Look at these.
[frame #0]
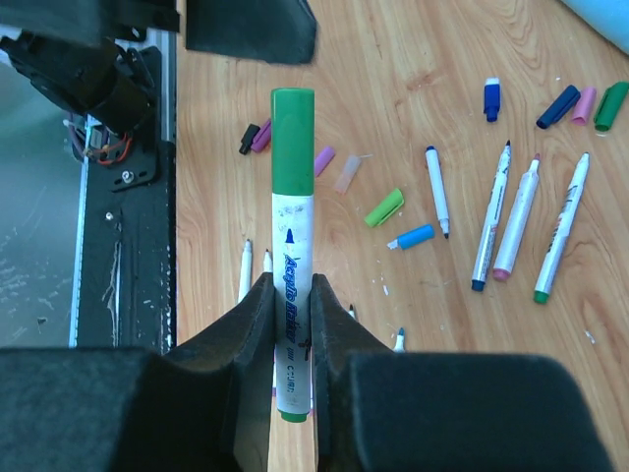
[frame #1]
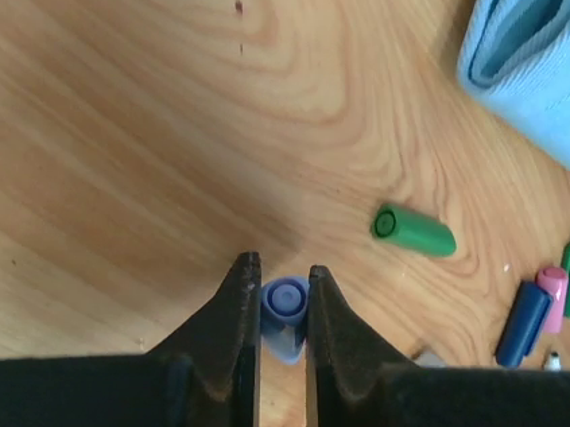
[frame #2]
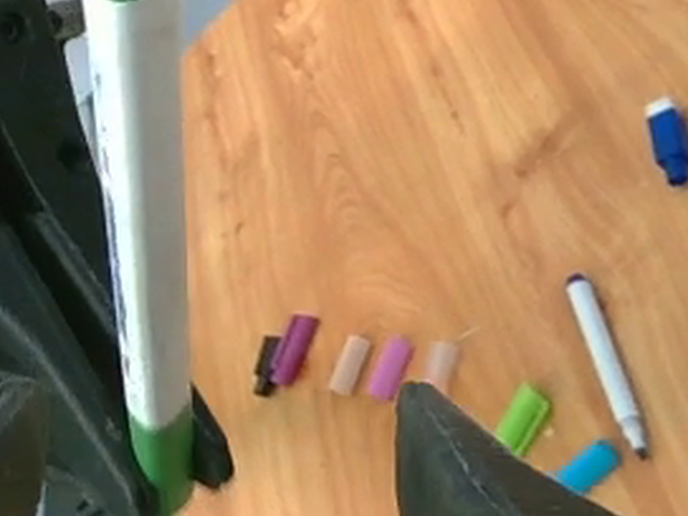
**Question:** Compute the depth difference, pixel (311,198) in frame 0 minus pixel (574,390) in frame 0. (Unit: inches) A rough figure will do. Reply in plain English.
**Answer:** Around 3 in, I think.

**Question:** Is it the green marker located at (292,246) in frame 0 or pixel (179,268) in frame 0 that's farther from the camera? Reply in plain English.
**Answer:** Pixel (179,268) in frame 0 lies farther out.

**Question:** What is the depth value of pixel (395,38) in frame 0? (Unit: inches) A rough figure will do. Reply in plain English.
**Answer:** Around 16 in.

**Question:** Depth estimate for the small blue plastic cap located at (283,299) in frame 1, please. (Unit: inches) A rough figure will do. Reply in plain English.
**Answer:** Approximately 5 in.

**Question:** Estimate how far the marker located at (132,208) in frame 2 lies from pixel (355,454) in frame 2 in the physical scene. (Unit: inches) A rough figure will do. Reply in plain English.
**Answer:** Roughly 14 in.

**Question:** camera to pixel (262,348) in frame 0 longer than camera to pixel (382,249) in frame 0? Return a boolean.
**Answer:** false

